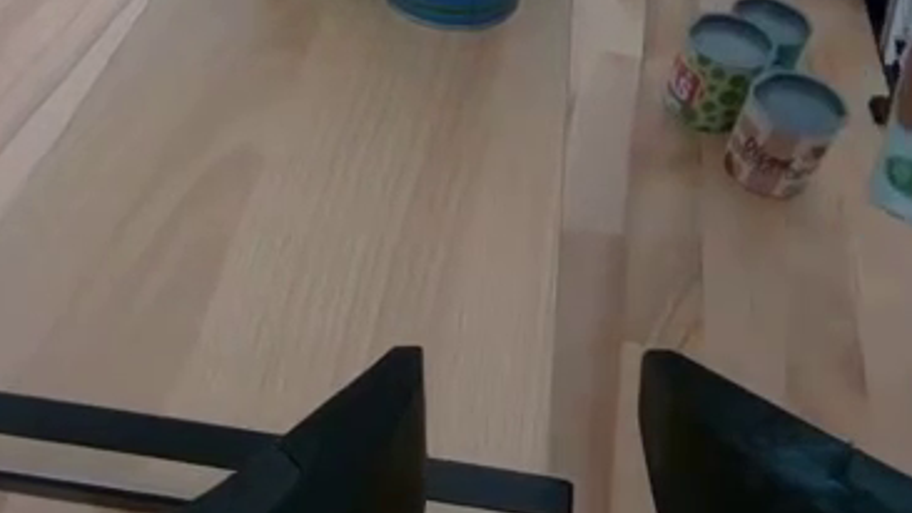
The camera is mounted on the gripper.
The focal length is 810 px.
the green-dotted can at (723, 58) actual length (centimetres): 8
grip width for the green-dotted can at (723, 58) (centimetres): 5
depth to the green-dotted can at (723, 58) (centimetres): 54
